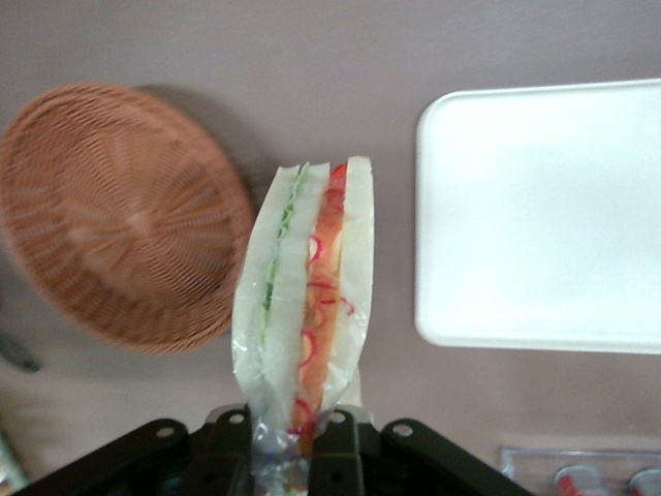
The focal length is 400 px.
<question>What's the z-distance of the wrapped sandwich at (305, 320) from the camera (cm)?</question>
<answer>12.0 cm</answer>
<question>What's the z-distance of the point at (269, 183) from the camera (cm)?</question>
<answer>42.3 cm</answer>
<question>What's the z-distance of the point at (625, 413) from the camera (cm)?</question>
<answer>45.9 cm</answer>
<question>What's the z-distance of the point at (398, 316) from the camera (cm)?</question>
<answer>46.1 cm</answer>
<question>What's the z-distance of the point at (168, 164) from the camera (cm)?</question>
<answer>42.0 cm</answer>
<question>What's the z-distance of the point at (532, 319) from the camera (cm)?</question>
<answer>43.0 cm</answer>
